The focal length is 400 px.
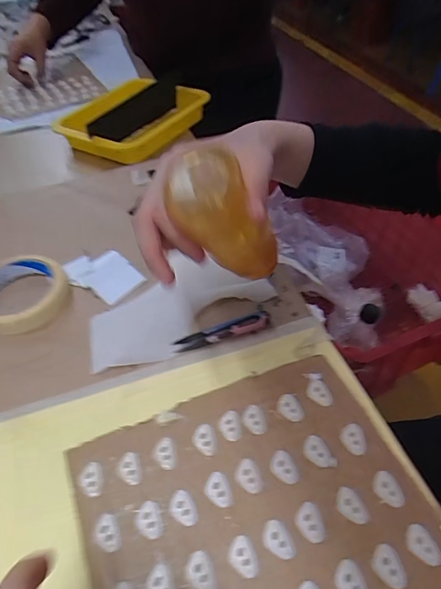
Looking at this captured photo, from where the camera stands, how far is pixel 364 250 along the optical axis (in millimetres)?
968

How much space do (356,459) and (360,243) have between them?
2.491 feet

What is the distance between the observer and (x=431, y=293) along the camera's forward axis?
91.1cm

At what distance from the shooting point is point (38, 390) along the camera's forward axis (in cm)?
35.9

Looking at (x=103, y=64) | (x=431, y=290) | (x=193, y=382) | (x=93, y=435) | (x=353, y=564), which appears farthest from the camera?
(x=103, y=64)

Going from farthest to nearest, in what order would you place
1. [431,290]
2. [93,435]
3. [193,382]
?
[431,290] → [193,382] → [93,435]

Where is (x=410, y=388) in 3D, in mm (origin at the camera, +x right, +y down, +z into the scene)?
(545, 272, 1118)

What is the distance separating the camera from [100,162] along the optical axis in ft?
2.344

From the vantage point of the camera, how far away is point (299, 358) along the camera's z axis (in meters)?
0.372

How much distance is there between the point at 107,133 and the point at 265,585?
2.318 ft

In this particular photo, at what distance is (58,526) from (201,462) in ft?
0.372

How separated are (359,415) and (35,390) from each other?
0.291 meters

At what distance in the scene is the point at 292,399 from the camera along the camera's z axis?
33.7 centimetres

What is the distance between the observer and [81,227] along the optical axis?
0.557 meters

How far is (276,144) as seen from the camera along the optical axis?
318 mm

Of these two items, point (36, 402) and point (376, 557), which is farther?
point (36, 402)

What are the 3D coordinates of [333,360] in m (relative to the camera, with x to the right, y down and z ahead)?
(0.107, 0.064, 0.372)

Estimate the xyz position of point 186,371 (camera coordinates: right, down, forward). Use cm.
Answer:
(-3.1, 7.4, 36.6)

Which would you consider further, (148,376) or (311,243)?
(311,243)

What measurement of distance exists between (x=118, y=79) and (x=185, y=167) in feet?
3.580

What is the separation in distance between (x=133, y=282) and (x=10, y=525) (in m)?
0.256

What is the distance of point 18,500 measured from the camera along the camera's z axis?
29.0 cm

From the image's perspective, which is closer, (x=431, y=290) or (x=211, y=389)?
(x=211, y=389)
